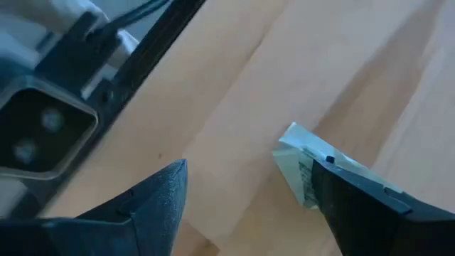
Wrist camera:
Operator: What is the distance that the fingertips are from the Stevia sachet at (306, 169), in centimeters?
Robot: 2.6 centimeters.
